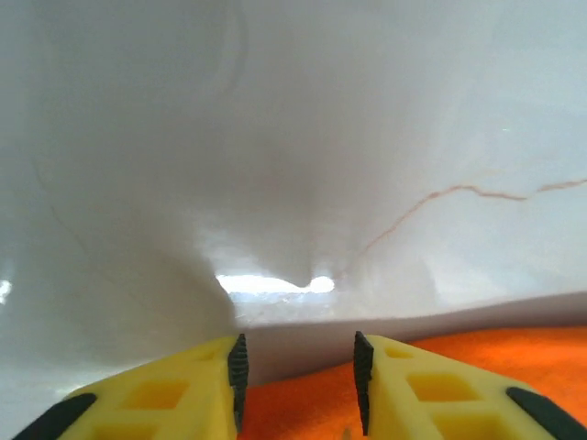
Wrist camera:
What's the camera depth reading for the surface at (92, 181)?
6.7 centimeters
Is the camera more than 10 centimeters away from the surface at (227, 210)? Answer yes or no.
no
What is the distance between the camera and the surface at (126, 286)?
7.9 centimeters
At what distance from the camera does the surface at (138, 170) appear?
6.9 centimeters
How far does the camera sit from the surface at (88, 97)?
6.1 centimeters
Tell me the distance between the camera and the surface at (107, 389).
6.5 centimeters
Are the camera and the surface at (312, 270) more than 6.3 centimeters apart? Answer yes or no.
yes
